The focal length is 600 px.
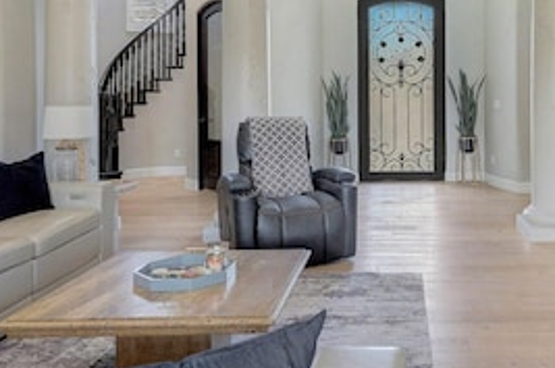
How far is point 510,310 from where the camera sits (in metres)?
3.43

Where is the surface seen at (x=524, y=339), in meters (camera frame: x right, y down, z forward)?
(1.29, 0.81, 3.04)

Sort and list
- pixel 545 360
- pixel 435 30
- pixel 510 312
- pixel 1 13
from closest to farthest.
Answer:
pixel 545 360 < pixel 510 312 < pixel 1 13 < pixel 435 30

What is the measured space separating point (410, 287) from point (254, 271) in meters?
1.39

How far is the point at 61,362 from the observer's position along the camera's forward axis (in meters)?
3.23

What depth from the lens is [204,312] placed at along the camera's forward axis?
2.42 m

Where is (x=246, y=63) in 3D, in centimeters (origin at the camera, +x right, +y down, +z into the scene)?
(-24, -106, 524)

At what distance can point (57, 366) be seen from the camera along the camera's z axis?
10.5 ft

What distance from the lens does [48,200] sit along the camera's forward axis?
4.57 metres

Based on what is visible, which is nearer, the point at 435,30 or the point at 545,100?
the point at 545,100

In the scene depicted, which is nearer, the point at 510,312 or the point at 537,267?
the point at 510,312

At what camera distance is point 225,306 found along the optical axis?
2.46 meters

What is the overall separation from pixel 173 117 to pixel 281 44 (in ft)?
8.48

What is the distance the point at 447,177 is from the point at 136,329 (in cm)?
619

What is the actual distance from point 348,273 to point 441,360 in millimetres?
1449

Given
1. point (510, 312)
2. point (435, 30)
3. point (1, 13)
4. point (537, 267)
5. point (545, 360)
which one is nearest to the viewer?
point (545, 360)

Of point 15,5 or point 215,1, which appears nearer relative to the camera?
point 15,5

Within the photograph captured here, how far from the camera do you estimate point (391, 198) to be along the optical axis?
692 cm

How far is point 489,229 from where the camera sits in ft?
17.3

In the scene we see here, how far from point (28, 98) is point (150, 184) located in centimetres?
332

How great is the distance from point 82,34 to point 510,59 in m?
4.74

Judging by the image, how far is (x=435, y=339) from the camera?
314cm

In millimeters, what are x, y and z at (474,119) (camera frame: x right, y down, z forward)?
(2632, -842, 7569)
